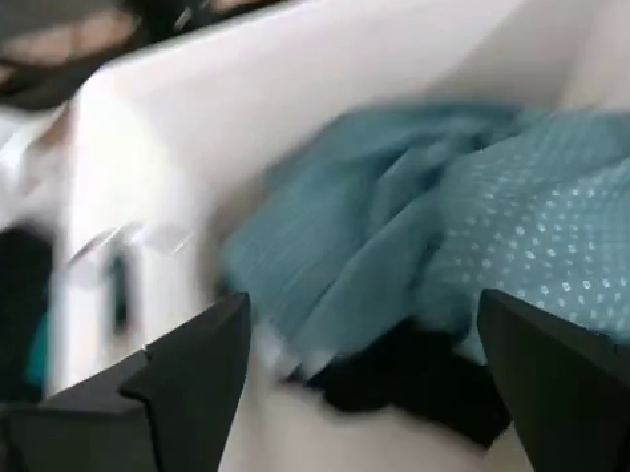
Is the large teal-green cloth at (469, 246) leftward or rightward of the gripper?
right
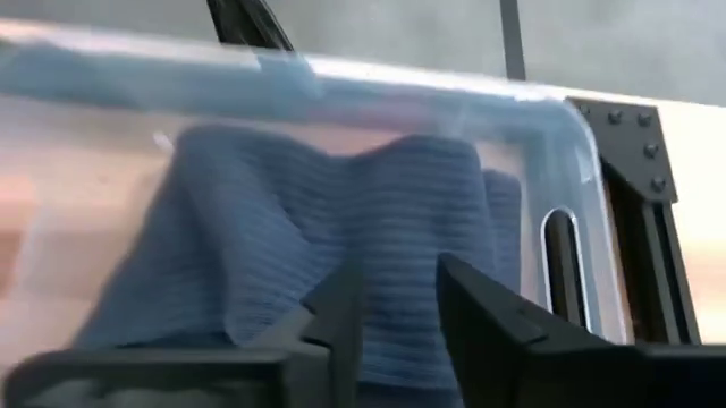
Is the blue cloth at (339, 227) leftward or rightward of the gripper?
left
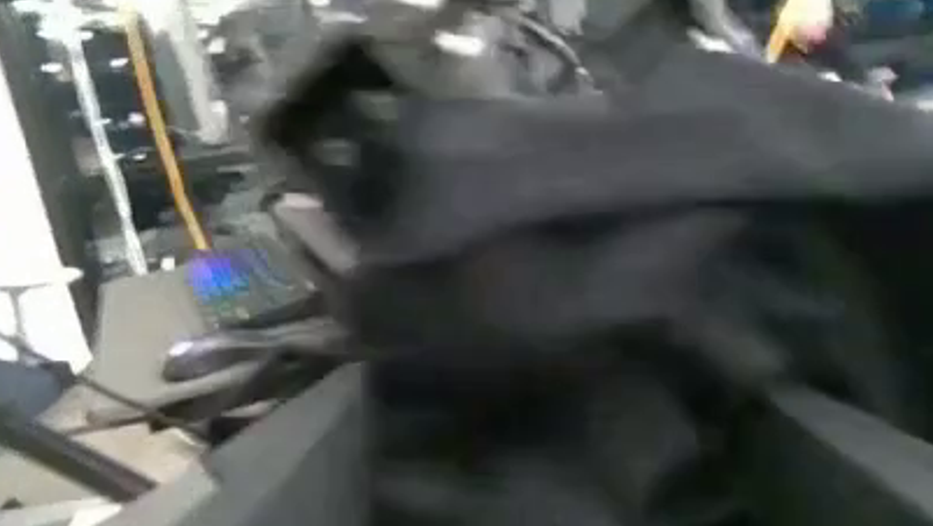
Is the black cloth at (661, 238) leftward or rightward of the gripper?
right
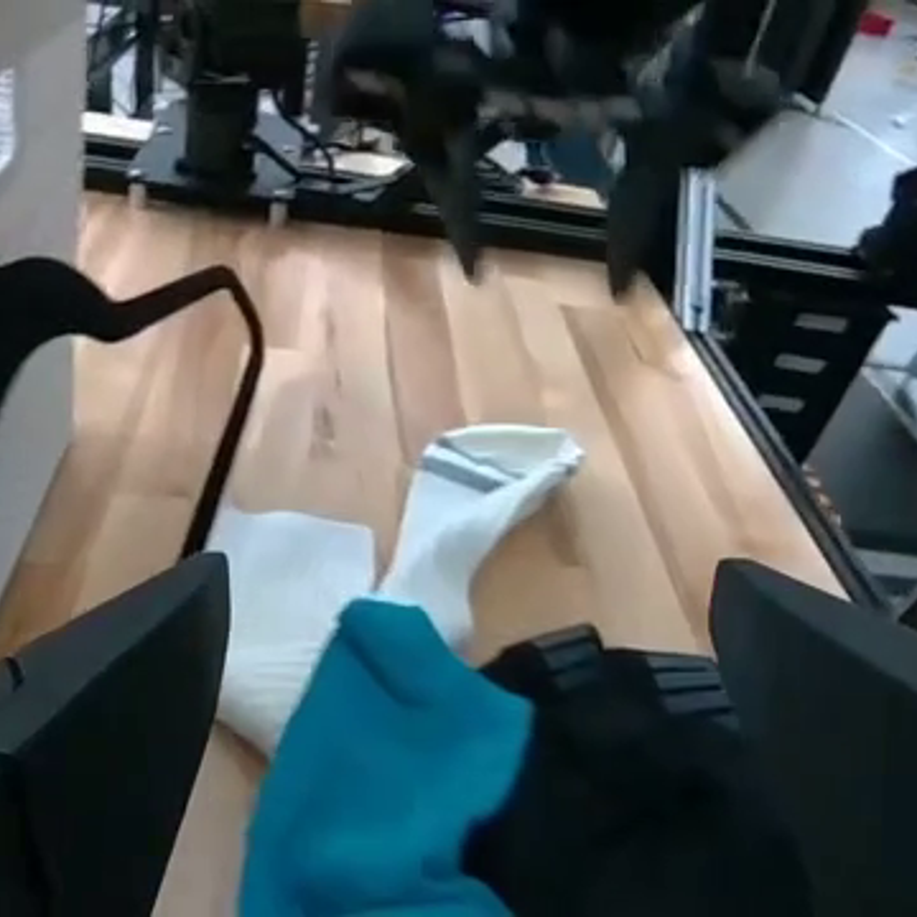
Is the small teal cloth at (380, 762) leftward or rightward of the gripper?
left
